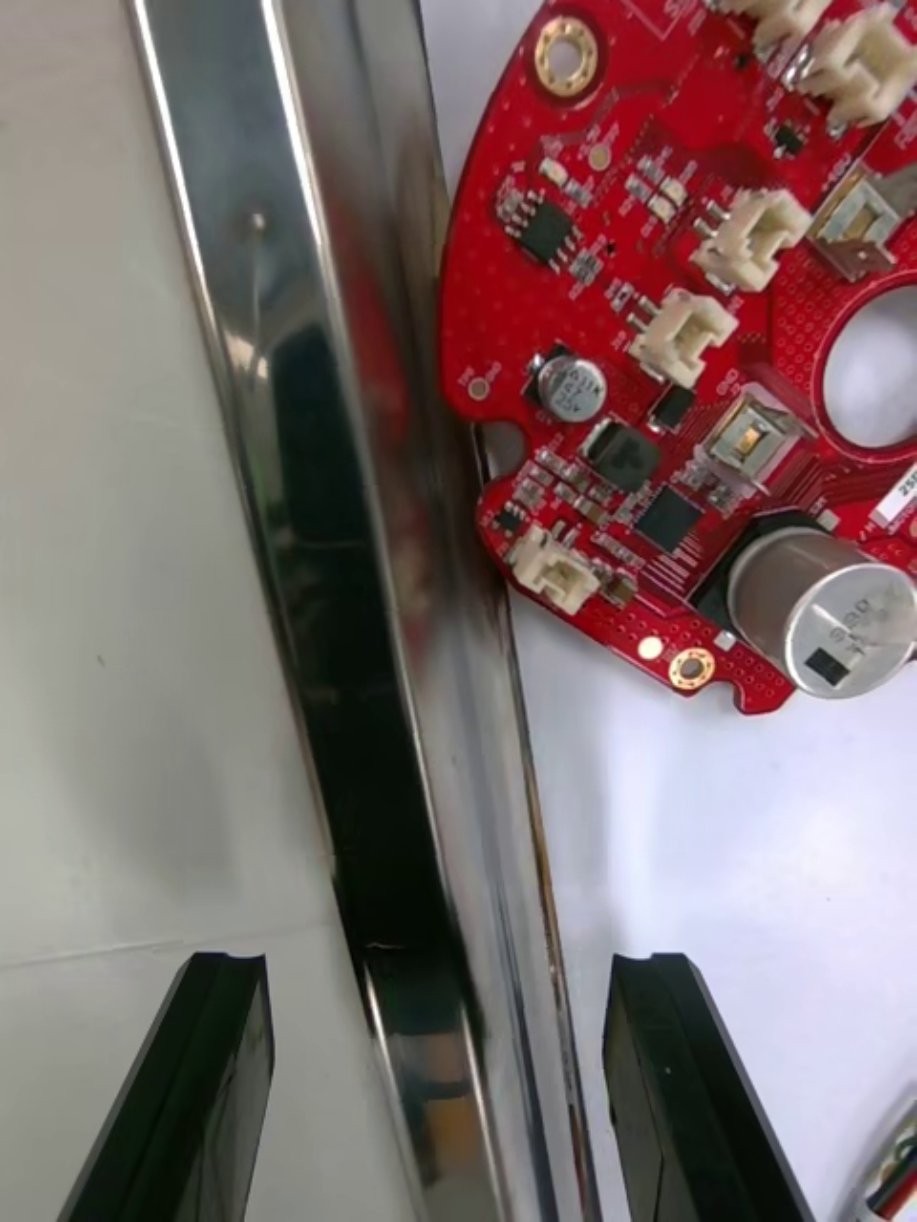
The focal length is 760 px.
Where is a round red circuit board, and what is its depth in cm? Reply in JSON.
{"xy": [688, 107], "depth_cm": 7.3}
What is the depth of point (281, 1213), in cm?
13.9
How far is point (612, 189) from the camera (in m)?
0.076
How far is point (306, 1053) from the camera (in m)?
0.127
